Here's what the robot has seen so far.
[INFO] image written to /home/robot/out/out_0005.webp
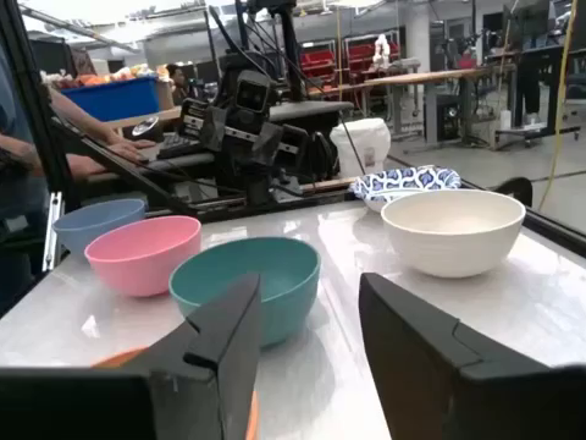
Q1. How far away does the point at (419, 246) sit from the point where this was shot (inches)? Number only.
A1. 17.6

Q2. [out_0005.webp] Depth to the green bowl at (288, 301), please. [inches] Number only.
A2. 13.5

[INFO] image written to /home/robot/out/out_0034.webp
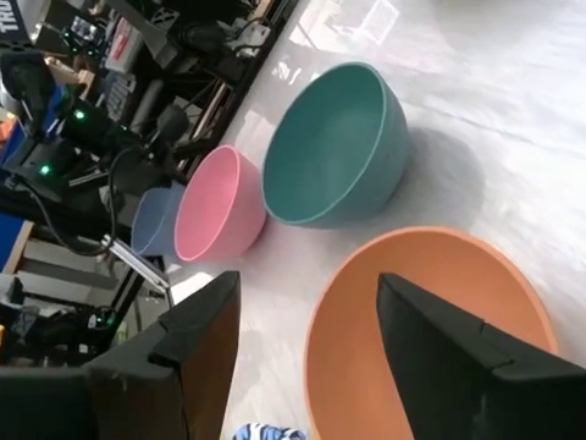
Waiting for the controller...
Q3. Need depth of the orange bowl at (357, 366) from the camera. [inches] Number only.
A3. 10.9

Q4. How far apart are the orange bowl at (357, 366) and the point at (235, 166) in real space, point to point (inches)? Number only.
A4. 12.6

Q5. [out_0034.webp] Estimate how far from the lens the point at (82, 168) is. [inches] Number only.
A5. 20.4

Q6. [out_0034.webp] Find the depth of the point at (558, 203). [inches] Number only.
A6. 10.1

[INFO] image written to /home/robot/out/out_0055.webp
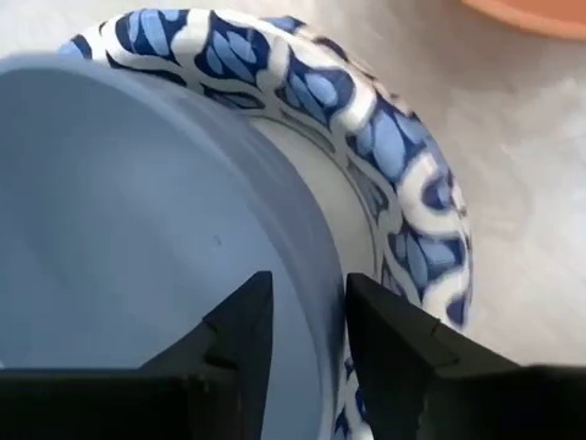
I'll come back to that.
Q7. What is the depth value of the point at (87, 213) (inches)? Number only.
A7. 5.5

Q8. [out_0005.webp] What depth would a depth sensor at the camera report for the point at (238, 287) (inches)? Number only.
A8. 3.6

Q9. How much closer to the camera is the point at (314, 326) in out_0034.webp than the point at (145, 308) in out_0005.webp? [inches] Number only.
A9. 9.0

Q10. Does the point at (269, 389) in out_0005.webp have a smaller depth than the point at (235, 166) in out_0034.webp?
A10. yes

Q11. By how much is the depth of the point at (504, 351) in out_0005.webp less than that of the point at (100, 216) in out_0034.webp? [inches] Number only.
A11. 25.2

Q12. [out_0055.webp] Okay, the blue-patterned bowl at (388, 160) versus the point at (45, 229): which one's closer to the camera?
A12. blue-patterned bowl at (388, 160)

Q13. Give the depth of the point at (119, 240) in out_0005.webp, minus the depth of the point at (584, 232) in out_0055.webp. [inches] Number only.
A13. 15.4

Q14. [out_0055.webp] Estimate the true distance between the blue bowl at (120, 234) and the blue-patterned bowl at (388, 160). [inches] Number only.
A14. 3.9

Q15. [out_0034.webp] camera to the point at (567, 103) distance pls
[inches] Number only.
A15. 10.6

